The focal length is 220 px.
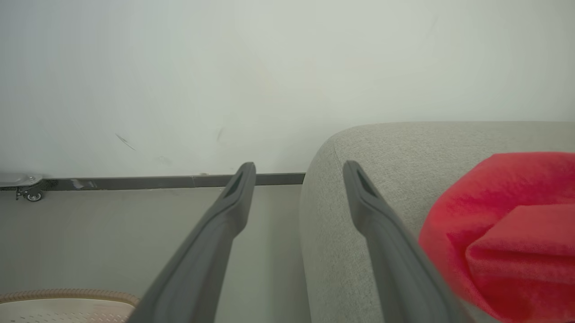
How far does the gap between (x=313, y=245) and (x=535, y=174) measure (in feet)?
0.79

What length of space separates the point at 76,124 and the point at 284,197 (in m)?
0.63

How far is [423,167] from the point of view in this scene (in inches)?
9.87

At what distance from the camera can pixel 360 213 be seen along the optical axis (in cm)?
8.8

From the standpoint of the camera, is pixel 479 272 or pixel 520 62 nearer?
pixel 479 272

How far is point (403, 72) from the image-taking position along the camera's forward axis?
1.809ft

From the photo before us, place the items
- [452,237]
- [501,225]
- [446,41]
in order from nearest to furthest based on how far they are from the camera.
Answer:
[501,225]
[452,237]
[446,41]

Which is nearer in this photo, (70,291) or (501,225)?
(501,225)

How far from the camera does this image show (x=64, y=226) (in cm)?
60.5

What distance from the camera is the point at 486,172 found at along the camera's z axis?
0.508ft

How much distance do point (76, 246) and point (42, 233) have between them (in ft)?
0.41

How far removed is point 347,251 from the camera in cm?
23.1

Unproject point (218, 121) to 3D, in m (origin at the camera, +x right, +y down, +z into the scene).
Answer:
(-0.196, -0.161, 0.615)

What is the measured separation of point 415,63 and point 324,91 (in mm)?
231

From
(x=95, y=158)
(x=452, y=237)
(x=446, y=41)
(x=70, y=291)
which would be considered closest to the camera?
(x=452, y=237)

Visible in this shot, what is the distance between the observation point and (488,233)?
0.12m

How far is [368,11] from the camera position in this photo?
1.535 feet

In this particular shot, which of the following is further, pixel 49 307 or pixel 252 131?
pixel 252 131

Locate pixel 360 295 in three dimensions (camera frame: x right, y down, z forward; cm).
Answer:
(6.4, 10.4, 19.8)

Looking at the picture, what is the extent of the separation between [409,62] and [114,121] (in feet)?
2.58

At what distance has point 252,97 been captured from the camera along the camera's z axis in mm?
578

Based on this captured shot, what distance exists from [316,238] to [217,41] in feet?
1.57

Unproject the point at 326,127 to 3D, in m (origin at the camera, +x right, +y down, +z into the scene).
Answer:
(0.108, -0.153, 0.645)
